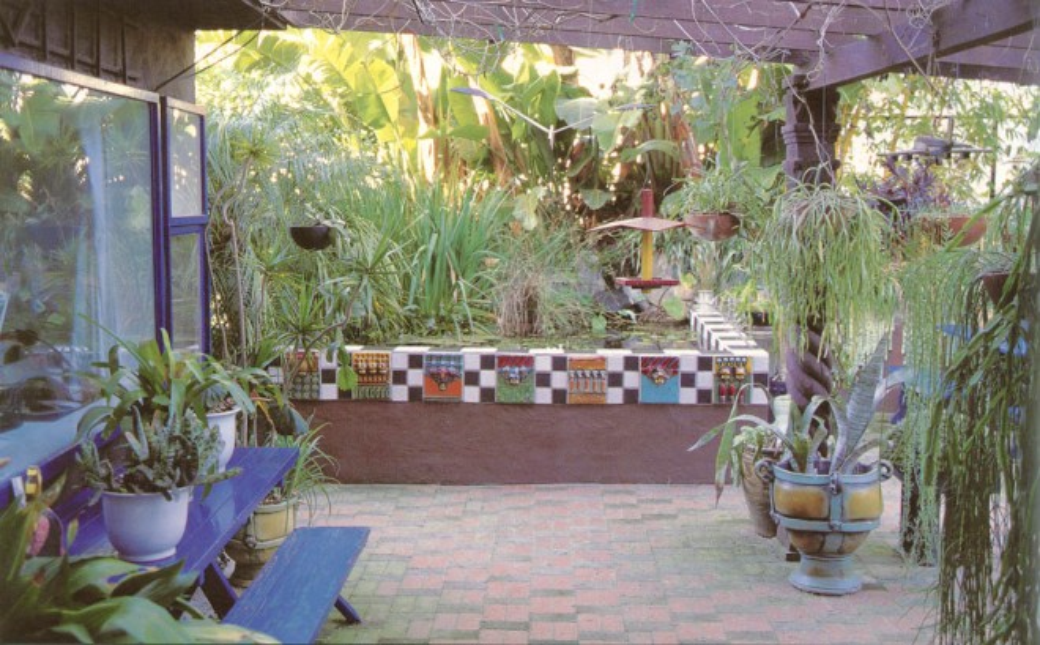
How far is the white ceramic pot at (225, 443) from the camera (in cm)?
478.5
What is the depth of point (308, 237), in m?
6.05
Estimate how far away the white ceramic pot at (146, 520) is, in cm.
356.6
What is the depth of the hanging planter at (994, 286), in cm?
308.4
